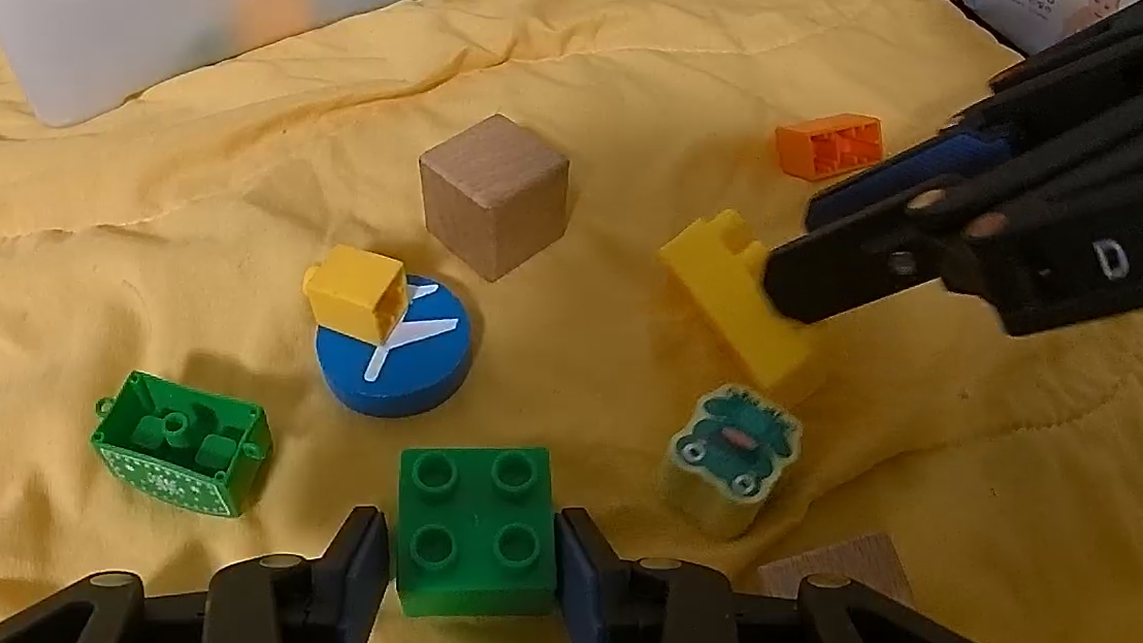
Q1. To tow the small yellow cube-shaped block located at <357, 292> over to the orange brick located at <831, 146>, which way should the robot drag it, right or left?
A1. Right.

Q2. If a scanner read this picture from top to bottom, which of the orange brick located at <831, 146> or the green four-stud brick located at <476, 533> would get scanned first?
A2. The orange brick.

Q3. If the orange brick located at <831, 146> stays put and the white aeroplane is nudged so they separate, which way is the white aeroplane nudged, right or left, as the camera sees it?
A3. Left.

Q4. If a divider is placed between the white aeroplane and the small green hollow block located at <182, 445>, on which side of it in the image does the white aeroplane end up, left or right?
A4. Right.

